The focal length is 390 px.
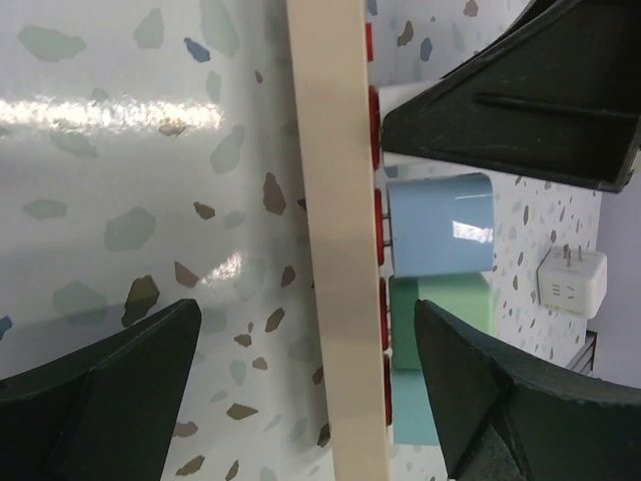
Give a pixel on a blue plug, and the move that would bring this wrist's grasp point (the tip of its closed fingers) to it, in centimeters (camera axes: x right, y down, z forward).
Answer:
(441,222), offset (5.4, -3.3, 1.0)

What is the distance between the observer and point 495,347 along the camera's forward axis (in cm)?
9.5

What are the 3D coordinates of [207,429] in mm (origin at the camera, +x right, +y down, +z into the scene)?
(-55, 86, 181)

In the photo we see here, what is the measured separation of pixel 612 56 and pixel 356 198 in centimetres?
9.3

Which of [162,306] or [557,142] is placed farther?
[162,306]

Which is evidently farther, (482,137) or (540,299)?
(540,299)

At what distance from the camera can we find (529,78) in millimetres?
127

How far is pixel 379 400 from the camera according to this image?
0.178 m

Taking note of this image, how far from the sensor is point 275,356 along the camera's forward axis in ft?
0.662

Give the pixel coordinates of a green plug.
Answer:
(446,301)

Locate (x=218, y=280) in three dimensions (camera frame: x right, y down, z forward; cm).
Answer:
(-4.8, 1.6, 17.3)

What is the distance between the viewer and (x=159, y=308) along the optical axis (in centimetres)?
15.7

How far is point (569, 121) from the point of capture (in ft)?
0.410

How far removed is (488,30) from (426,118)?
0.220 meters

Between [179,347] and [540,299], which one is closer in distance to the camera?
[179,347]

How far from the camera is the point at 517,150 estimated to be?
0.131 m

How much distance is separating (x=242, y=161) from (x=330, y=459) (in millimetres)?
190

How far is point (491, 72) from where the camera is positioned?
5.10 inches
